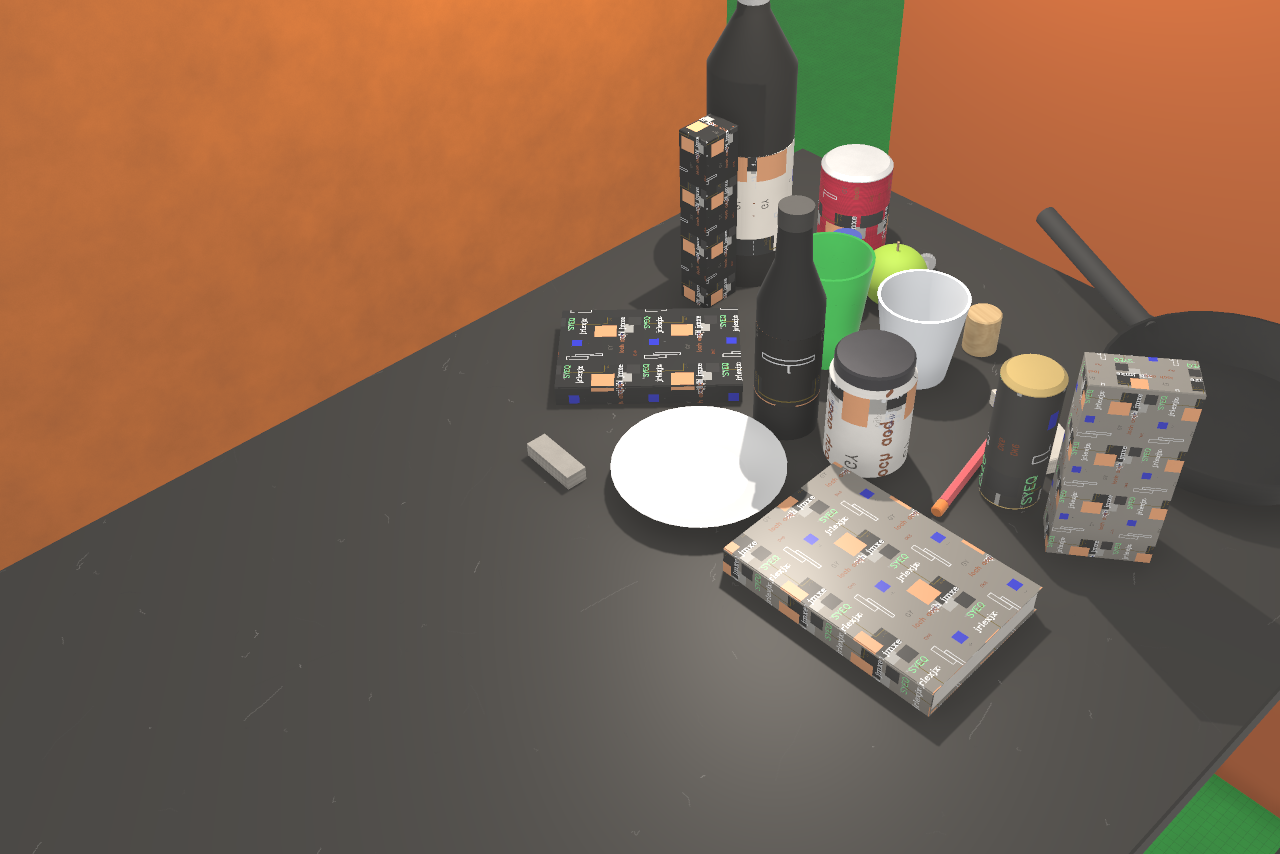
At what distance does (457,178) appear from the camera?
1403 millimetres

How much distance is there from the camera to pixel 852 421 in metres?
1.083

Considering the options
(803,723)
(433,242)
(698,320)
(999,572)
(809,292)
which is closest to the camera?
(803,723)

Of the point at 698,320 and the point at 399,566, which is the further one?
the point at 698,320

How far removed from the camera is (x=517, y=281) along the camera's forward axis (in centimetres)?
154.6

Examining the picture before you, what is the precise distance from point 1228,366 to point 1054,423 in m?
0.298

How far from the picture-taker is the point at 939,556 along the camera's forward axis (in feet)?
3.346

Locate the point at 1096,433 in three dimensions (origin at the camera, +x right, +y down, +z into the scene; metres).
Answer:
(0.344, 0.005, 0.964)

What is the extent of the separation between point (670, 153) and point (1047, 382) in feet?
2.432

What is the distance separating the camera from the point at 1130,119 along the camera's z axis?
1416mm

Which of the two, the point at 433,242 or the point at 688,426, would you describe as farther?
the point at 433,242

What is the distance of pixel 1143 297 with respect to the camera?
4.968 feet

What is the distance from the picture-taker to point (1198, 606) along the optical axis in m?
1.008

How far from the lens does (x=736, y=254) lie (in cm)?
132.3

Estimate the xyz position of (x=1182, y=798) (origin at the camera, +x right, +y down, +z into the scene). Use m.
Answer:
(0.375, 0.257, 0.884)

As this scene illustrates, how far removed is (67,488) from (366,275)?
0.371m

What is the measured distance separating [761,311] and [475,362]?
0.323m

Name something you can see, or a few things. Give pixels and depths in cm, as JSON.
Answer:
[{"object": "cup", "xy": [925, 305], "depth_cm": 122.6}, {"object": "can", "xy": [856, 192], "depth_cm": 130.4}]
